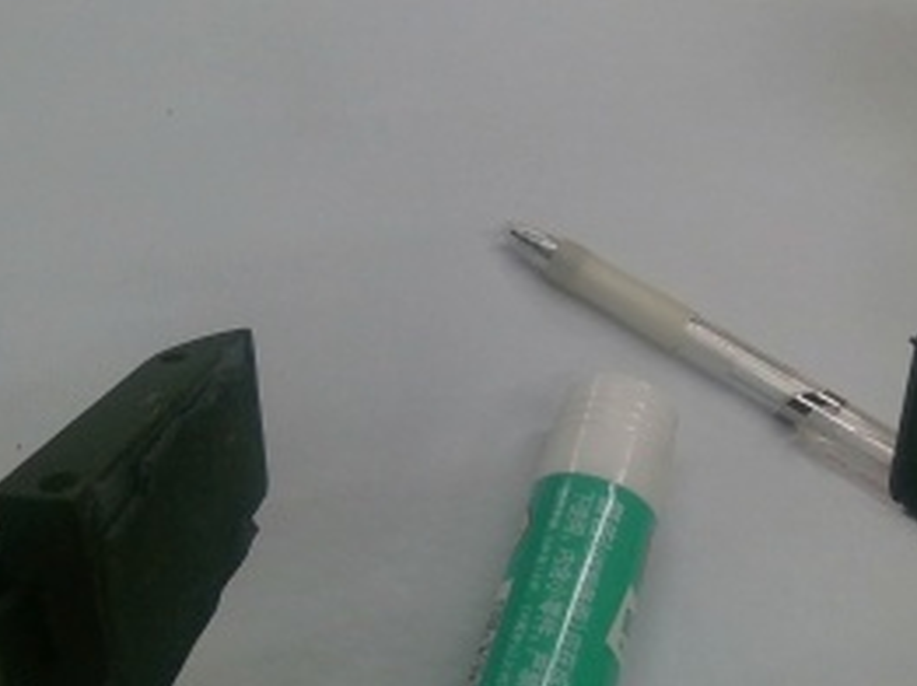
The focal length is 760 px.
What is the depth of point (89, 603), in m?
0.064
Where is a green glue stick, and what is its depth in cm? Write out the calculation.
Pixel: (565, 596)
Edges: (510, 567), (633, 607)
Apparent span = sqrt((633 - 510)^2 + (607 - 567)^2) = 129 px
True span ≈ 2.3 cm
Distance from the camera = focal length * true span / apparent span = 760 * 2.3 / 129 = 13.6 cm
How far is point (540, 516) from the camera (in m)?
0.140
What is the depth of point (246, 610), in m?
0.142
